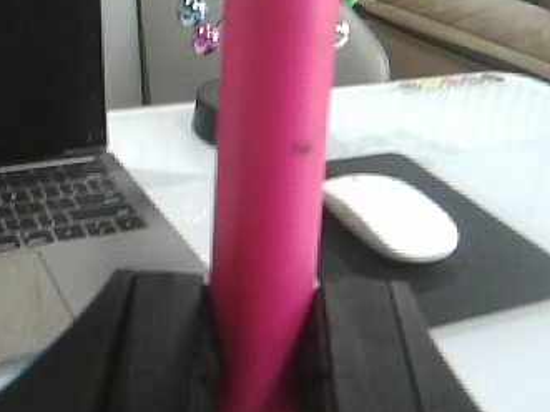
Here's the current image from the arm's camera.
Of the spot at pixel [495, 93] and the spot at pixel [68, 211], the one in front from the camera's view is the spot at pixel [68, 211].
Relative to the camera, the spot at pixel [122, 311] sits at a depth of 0.10 metres.
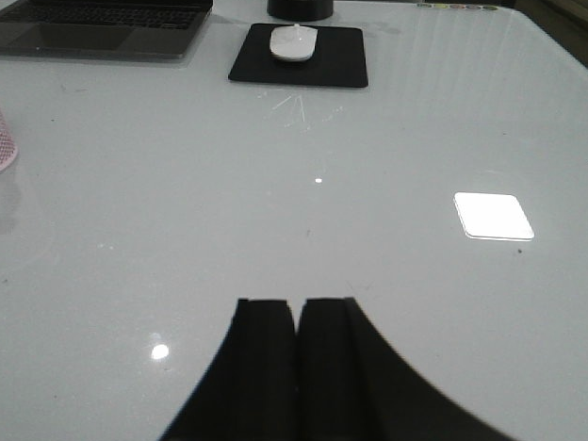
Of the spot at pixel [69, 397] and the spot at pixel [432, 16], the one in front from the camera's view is the spot at pixel [69, 397].
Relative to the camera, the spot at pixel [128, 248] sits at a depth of 0.32 metres.
